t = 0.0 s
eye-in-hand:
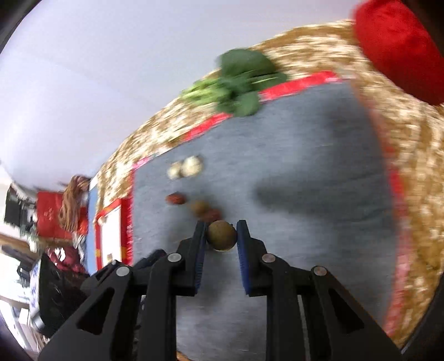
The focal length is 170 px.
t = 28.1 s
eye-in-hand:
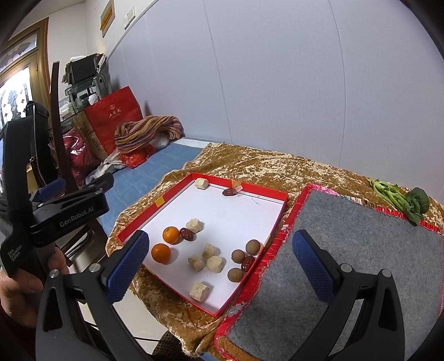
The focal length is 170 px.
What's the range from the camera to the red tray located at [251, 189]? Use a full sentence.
From the look of it, the red tray located at [251, 189] is 38.0 centimeters from the camera.
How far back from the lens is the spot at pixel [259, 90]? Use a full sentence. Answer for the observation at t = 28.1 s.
Measured from the camera, the spot at pixel [259, 90] is 43.7 centimeters away.
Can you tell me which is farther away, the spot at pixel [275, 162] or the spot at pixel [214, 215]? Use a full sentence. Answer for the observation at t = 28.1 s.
Of the spot at pixel [275, 162] and the spot at pixel [214, 215], the one farther from the camera is the spot at pixel [275, 162].
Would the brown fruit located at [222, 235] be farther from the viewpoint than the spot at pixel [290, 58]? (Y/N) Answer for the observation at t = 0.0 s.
N
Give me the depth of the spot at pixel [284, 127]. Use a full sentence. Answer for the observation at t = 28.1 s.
The spot at pixel [284, 127] appears at a camera distance of 45.5 centimeters.
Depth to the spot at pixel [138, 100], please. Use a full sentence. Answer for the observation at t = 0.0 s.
The camera sees the spot at pixel [138, 100] at a depth of 32.3 centimeters.
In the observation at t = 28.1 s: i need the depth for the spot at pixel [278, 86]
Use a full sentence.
The camera sees the spot at pixel [278, 86] at a depth of 39.3 centimeters.
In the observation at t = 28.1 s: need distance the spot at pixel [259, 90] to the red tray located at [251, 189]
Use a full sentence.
The distance from the spot at pixel [259, 90] to the red tray located at [251, 189] is 29.2 centimeters.
